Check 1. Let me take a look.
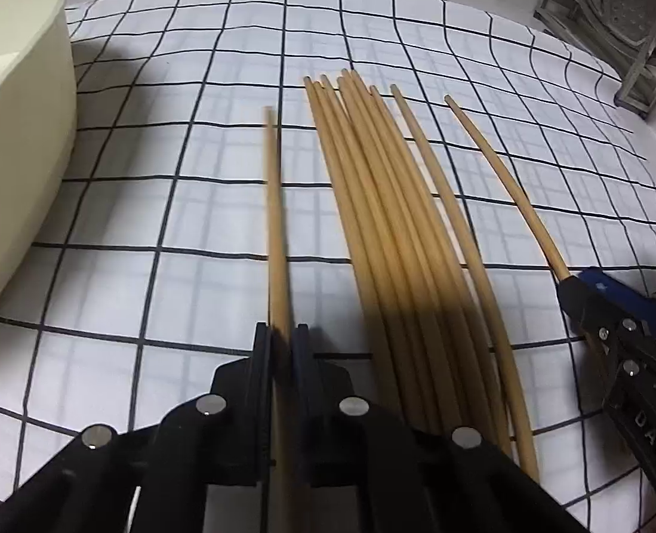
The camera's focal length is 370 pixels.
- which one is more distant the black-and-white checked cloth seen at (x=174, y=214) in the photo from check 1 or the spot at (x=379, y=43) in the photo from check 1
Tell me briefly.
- The spot at (x=379, y=43) in the photo from check 1, I'd say.
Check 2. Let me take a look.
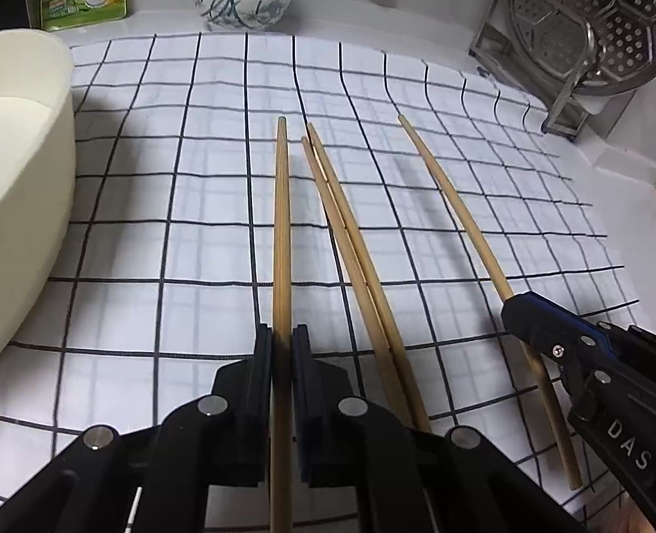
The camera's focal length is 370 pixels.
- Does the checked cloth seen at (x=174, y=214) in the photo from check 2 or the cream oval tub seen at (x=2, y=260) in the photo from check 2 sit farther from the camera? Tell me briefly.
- The checked cloth is the farther one.
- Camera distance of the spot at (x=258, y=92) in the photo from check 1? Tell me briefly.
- Roughly 19.4 centimetres from the viewpoint.
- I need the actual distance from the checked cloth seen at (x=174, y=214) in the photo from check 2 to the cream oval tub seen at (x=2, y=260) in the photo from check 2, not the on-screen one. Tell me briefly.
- 10.9 centimetres
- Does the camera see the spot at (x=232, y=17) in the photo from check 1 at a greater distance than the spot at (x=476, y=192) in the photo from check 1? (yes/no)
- Yes
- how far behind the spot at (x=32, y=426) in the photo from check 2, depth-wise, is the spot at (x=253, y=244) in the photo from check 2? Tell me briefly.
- 8.7 centimetres, approximately.
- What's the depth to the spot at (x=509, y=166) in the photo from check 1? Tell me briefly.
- Around 19.8 centimetres.
